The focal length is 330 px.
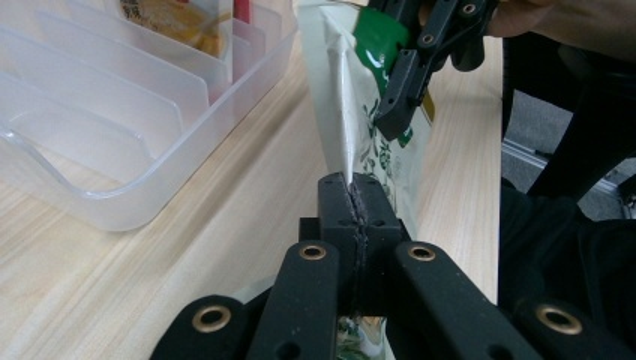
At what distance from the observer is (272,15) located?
25.2cm

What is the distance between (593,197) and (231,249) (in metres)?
1.682

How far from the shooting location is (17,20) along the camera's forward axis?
0.203m

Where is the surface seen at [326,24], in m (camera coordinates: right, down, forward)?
(0.003, -0.054, 0.112)

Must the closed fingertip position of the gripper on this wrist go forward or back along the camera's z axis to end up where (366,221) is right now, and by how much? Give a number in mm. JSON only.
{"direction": "back", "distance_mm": 30}

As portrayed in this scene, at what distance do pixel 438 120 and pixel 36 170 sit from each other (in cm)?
30.1

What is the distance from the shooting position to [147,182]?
0.539 ft

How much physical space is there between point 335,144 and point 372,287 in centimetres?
5.5

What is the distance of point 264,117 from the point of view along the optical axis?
274 mm

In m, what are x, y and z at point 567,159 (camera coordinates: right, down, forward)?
(0.300, -0.025, 0.388)

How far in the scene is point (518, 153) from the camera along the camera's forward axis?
1369 mm

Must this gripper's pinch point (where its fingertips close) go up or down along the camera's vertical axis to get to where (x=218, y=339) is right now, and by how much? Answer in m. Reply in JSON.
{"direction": "down", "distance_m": 0.018}

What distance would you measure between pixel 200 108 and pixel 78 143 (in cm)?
7.2

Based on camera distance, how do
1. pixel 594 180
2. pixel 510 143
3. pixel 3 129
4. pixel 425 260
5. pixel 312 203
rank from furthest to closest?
pixel 510 143, pixel 594 180, pixel 312 203, pixel 3 129, pixel 425 260

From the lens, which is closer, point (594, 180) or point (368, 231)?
point (368, 231)

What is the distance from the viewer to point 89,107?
0.209 metres

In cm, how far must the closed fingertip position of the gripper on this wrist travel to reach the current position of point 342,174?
0.9

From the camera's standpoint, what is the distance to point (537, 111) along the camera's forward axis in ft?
5.104

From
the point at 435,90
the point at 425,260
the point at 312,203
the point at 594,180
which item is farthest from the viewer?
the point at 594,180

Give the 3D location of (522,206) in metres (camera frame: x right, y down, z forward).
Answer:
(0.218, 0.028, 0.344)

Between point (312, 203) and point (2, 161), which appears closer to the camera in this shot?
point (2, 161)

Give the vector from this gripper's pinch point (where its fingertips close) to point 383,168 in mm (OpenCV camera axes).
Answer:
(21, -13, 40)

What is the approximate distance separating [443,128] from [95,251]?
0.951ft

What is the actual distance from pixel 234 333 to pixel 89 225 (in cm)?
18.4

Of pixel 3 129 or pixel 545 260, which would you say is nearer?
pixel 3 129

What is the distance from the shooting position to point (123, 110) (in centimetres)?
19.9

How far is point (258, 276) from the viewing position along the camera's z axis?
0.192 m
